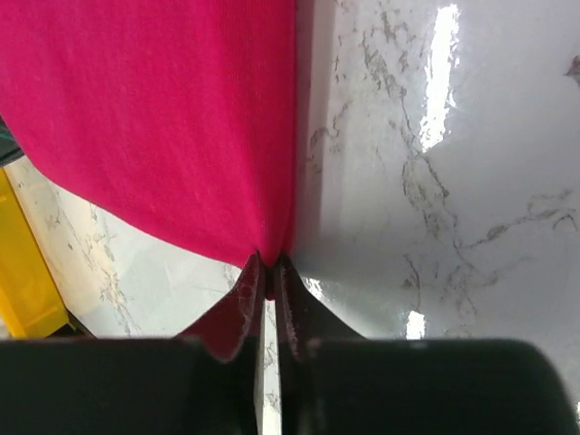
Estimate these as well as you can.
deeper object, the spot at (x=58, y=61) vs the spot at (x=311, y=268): spot at (x=58, y=61)
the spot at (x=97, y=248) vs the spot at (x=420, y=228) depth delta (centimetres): 19.5
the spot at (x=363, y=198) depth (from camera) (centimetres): 11.5
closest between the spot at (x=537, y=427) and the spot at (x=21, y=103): spot at (x=537, y=427)
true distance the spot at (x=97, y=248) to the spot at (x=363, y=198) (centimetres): 25.3
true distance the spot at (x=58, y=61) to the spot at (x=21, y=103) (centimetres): 5.7
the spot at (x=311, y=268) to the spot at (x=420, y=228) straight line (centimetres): 4.8
